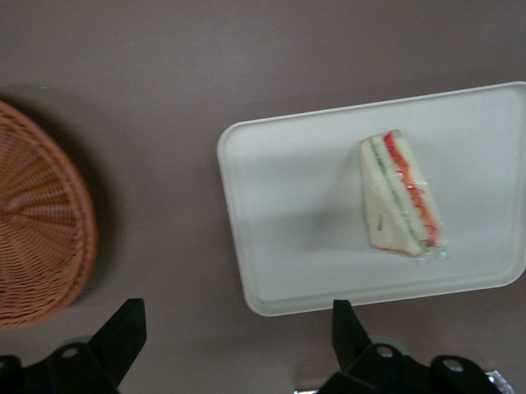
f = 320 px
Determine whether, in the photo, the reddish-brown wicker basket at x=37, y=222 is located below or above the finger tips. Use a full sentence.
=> In the photo, the reddish-brown wicker basket at x=37, y=222 is above the finger tips.
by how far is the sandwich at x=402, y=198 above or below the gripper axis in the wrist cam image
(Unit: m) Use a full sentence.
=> Relative to where the jaws point in the wrist view, the sandwich at x=402, y=198 is 0.029 m up.
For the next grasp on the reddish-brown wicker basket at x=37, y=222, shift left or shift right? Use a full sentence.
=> Relative to the end effector, the reddish-brown wicker basket at x=37, y=222 falls on the left.
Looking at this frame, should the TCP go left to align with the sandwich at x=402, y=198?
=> no
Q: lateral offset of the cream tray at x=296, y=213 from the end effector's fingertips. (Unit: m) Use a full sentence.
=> The horizontal offset in the image from the tool tip to the cream tray at x=296, y=213 is 0.053 m right.
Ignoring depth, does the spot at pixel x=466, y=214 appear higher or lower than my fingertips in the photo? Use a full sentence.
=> In the photo, the spot at pixel x=466, y=214 appears higher than the fingertips.
